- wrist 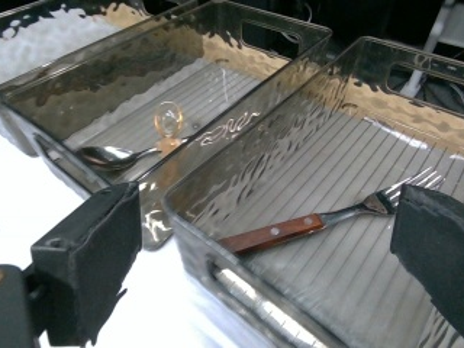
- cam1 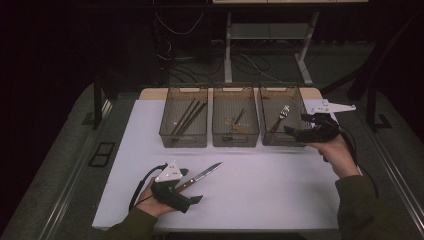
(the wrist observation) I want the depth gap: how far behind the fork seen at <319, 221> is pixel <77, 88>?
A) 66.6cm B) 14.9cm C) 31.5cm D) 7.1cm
D
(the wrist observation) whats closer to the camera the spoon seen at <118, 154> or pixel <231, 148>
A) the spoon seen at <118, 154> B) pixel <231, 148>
B
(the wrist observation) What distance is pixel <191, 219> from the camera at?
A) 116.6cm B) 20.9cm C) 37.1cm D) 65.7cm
B
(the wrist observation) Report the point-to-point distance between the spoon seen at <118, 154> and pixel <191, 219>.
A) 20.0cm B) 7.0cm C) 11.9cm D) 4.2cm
C
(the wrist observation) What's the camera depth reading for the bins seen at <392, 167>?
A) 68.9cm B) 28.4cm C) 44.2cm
B
